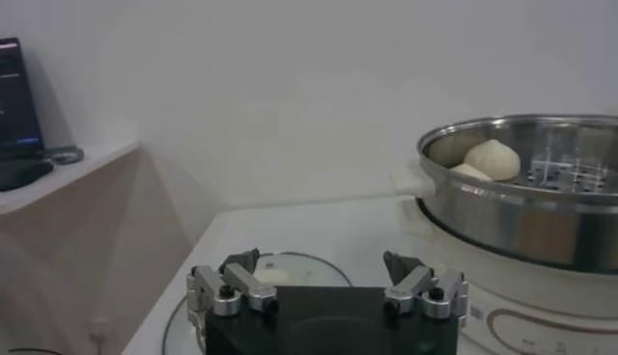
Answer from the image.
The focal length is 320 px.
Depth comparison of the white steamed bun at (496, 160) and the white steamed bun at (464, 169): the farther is the white steamed bun at (496, 160).
